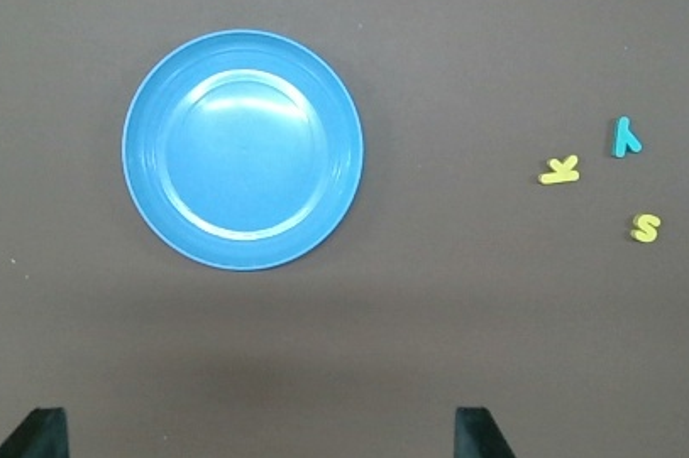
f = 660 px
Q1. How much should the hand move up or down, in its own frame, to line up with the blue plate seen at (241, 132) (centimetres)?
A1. up: 6.3 cm

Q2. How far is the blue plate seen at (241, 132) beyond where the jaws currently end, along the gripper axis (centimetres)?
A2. approx. 40.0 cm

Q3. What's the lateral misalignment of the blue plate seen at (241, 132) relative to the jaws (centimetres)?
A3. left: 4.4 cm

